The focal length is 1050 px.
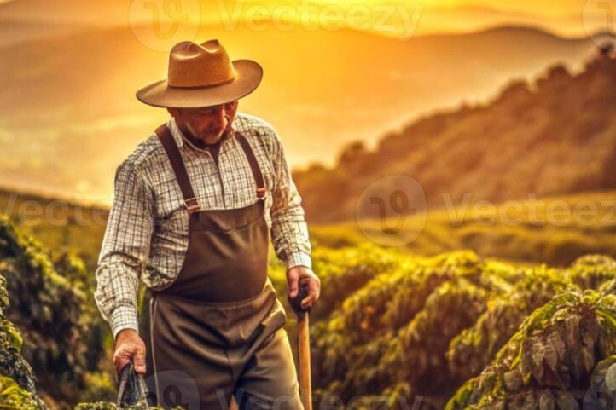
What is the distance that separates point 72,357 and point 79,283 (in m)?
1.04

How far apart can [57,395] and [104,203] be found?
65.0 feet

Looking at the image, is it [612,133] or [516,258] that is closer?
[516,258]

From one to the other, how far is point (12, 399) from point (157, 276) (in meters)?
1.64

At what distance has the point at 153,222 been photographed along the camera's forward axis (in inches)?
235

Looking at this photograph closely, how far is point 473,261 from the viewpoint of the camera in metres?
9.41

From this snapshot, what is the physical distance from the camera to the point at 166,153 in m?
5.94

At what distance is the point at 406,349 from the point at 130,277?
3.67m

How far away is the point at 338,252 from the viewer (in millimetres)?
13751

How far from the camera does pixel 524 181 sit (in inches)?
2668

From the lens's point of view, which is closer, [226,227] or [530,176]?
[226,227]

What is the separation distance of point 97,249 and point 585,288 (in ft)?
34.9

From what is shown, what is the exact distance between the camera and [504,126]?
7965 centimetres

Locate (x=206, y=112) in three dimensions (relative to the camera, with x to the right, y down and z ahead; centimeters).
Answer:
(-58, -52, 590)

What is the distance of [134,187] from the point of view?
586cm

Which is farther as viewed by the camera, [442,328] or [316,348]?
[316,348]

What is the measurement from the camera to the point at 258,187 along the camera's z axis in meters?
6.13

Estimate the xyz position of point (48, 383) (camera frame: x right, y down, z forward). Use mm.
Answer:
(-2291, 1574, 9074)

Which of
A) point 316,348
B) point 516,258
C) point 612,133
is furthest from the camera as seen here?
point 612,133

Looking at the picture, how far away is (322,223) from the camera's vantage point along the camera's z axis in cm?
6666

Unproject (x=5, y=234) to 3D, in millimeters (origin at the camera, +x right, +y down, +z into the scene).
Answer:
(-2585, 253, 8801)

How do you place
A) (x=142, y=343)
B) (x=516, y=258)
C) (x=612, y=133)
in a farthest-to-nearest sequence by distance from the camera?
(x=612, y=133)
(x=516, y=258)
(x=142, y=343)

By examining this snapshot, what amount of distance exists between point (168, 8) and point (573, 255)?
21602 mm
